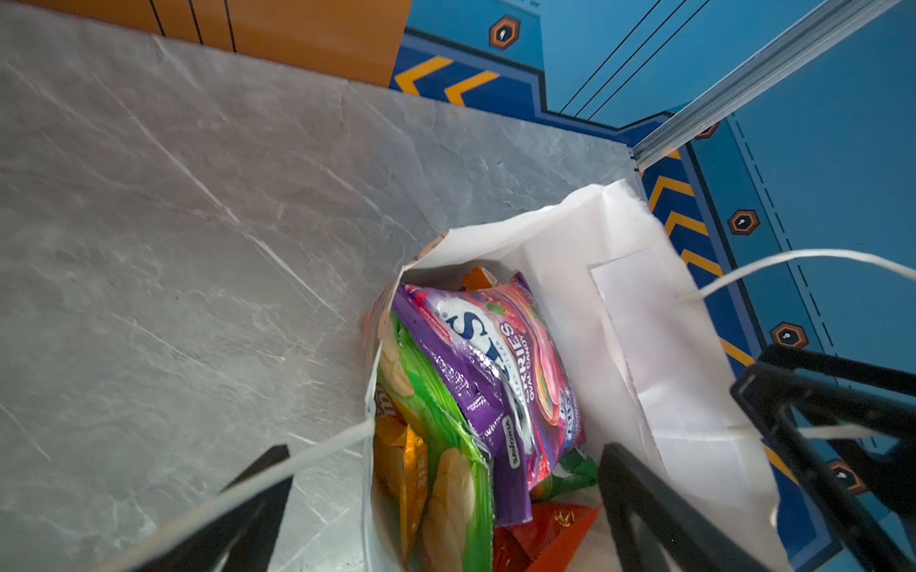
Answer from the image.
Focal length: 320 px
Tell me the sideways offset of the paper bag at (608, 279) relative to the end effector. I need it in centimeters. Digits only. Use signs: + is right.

10.4

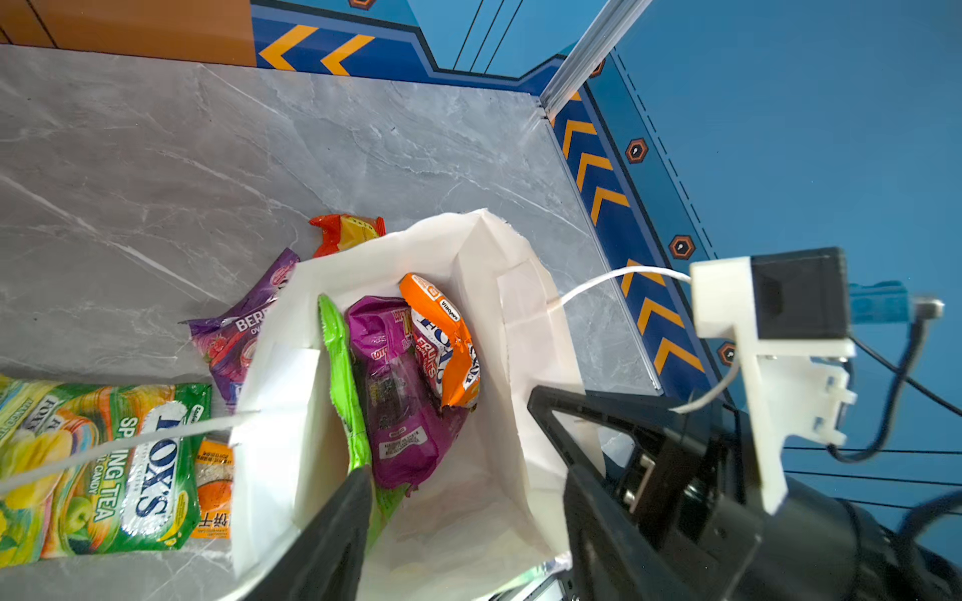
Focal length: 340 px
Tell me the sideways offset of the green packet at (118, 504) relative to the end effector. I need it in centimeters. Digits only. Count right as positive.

-28.5

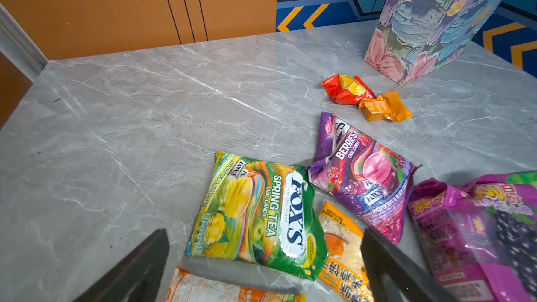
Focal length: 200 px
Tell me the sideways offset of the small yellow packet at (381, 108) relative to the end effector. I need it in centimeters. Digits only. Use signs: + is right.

22.1

